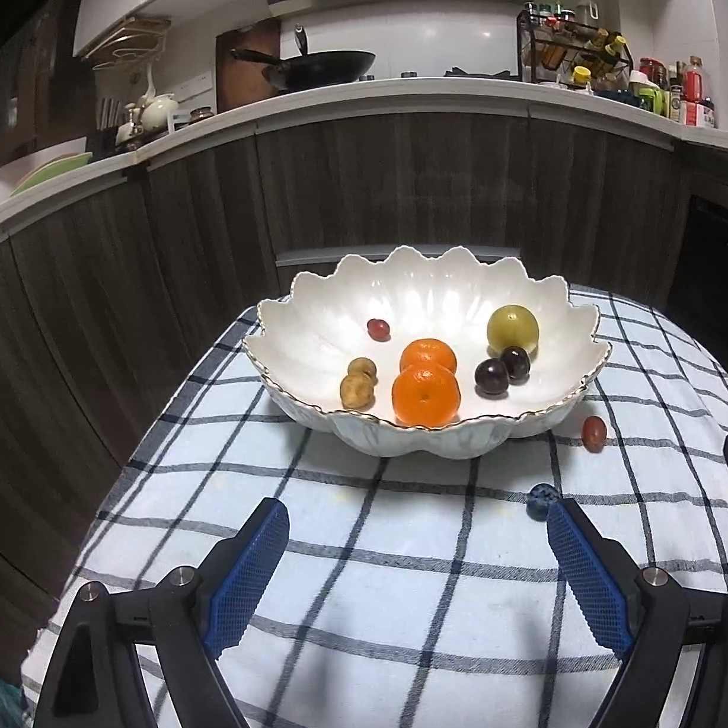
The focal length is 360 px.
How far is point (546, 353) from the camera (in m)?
0.31
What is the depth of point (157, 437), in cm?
25.2
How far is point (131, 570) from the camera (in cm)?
16.5
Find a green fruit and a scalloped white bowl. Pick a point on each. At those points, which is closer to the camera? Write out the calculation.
Green fruit: pixel (512, 325), depth ≈ 29.4 cm
Scalloped white bowl: pixel (446, 298), depth ≈ 38.1 cm
Compare the depths: 29.4 < 38.1
Closer: green fruit
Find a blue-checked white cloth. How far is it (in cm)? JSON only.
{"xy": [417, 630], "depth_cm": 15.6}
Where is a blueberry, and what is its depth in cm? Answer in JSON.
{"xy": [542, 496], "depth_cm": 20.4}
